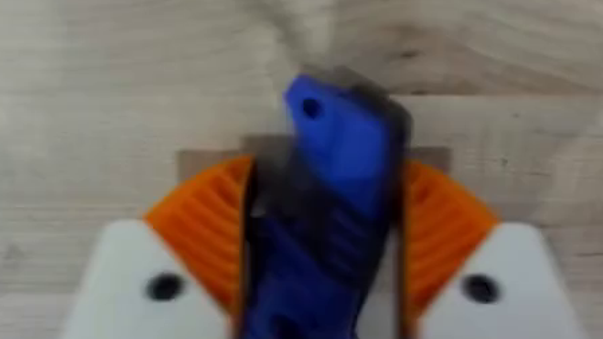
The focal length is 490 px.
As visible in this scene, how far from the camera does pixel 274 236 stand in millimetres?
179

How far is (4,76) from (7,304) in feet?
0.350

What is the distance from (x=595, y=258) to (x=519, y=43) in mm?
101

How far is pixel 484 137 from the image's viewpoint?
189mm

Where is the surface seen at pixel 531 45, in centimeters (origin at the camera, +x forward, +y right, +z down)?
(17.5, 8.3, -4.5)

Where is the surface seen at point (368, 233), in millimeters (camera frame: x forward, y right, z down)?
(173, 24, 23)

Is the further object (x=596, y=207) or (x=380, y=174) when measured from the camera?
(x=596, y=207)

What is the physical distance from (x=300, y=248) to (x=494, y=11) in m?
0.109

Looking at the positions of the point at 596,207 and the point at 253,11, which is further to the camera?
the point at 596,207

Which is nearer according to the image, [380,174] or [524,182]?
[380,174]

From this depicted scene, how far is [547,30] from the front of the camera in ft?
0.568

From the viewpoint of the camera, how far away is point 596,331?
0.221m

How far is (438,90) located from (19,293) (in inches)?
7.94

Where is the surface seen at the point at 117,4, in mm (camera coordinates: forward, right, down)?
(175, -66, -59)

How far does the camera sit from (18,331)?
23.1cm

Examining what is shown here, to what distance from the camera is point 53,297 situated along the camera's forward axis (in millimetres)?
224

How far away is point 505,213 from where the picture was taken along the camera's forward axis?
7.91 inches

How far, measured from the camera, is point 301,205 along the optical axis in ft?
0.582

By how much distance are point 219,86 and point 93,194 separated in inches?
2.80

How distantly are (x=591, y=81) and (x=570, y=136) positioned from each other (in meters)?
0.022

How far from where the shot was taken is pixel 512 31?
0.174 meters
